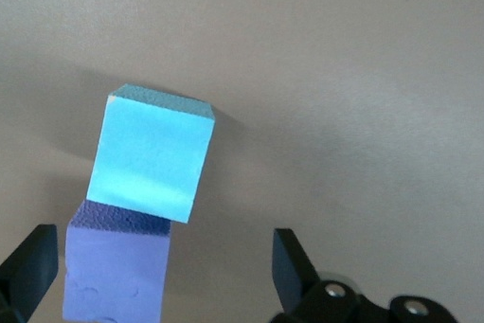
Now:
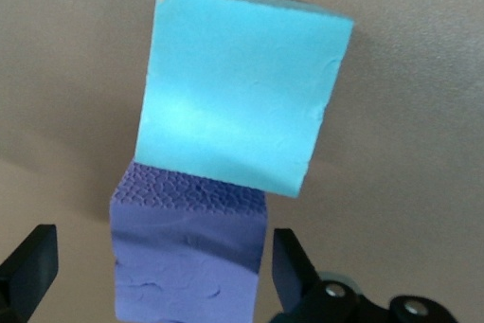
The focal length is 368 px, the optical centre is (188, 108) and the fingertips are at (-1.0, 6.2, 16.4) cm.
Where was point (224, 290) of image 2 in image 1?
[141, 291]
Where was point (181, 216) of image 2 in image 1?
[115, 236]
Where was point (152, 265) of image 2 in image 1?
[92, 273]
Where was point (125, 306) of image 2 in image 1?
[70, 307]
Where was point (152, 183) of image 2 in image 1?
[97, 216]
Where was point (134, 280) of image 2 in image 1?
[79, 286]
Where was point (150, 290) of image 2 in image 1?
[89, 293]
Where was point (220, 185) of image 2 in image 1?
[141, 217]
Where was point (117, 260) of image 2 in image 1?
[68, 270]
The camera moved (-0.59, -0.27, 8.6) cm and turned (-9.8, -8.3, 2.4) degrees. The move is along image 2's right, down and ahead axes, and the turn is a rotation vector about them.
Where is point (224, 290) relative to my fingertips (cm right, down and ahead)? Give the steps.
Match in image 1: (141, 291)
Lens distortion: small
Without the rotation = (141, 291) rotated by (9.8, 8.3, -2.4) degrees = (202, 218)
Shift in y = 218 - 290 = -72 px
Pixels from centre = 218 - 108 = 110 px
Depth = (focal length * move down - pixels from centre * move ahead) / shift = (368 * (-0.27) - 110 * 8.6) / (-72) = (-99.36 - 946) / (-72) = -1045.36 / (-72) = 14.5 cm
Right of the camera = (x - centre x) * depth / focal length = (224 - 188) * 14.5 / 368 = 1.4 cm
Down from the camera = (y - centre y) * depth / focal length = (290 - 108) * 14.5 / 368 = 7.2 cm
From the fingertips = (right, down, depth) - fingertips = (1.4, 7.2, 14.5) - (-1.0, 6.2, 16.4) = (2.4, 1.0, -1.9) cm
Between the fingers? maybe
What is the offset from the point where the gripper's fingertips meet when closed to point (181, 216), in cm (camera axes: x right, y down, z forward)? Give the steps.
Match in image 1: (115, 236)
Lens distortion: small
Without the rotation = (115, 236) rotated by (9.8, 8.3, -2.4) degrees = (175, 169)
Shift in y = 169 - 216 = -47 px
Pixels from centre = 169 - 108 = 61 px
Depth = (focal length * move down - pixels from centre * move ahead) / shift = (368 * (-0.27) - 61 * 8.6) / (-47) = (-99.36 - 524.6) / (-47) = -623.96 / (-47) = 13.3 cm
Right of the camera = (x - centre x) * depth / focal length = (181 - 188) * 13.3 / 368 = -0.3 cm
Down from the camera = (y - centre y) * depth / focal length = (216 - 108) * 13.3 / 368 = 3.9 cm
From the fingertips = (right, down, depth) - fingertips = (-0.3, 3.9, 13.3) - (-1.0, 6.2, 16.4) = (0.7, -2.3, -3.1) cm
Between the fingers? no
